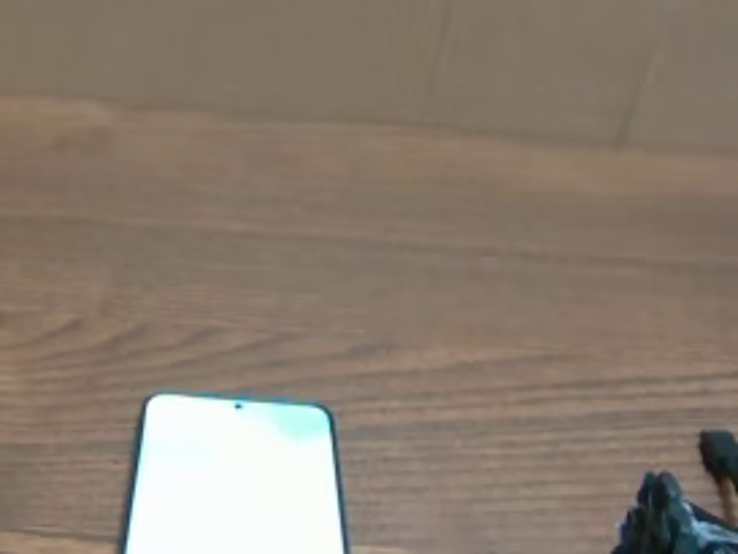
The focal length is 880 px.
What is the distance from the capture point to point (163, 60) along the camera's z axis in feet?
1.917

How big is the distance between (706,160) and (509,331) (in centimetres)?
30.3

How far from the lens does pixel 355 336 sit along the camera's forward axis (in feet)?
1.361

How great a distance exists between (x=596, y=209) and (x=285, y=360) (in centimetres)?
26.5

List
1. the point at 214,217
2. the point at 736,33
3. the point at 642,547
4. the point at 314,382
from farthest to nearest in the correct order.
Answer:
the point at 736,33, the point at 214,217, the point at 314,382, the point at 642,547

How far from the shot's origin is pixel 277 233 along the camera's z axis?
0.481 metres

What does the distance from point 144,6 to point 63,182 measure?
0.151 m

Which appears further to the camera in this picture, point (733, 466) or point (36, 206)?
point (36, 206)

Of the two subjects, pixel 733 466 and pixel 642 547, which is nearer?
pixel 642 547

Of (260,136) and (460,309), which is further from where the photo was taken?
(260,136)

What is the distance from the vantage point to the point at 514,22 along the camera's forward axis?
0.612m

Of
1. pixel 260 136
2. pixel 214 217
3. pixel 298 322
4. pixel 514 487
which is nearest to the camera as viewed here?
pixel 514 487

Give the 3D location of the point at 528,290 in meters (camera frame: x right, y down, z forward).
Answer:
(0.080, 0.006, 0.478)

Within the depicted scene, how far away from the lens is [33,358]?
358 millimetres

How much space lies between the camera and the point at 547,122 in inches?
25.78

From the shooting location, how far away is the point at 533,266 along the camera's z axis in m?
0.501

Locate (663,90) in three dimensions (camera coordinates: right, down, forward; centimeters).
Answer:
(20.4, -13.3, 65.5)

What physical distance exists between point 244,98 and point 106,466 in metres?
0.349

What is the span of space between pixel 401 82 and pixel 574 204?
0.145m

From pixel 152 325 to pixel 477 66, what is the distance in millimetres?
334

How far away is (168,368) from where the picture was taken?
37.1 centimetres

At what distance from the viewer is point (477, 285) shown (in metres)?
0.474

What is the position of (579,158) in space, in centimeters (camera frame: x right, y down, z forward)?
(14.3, -8.3, 63.7)
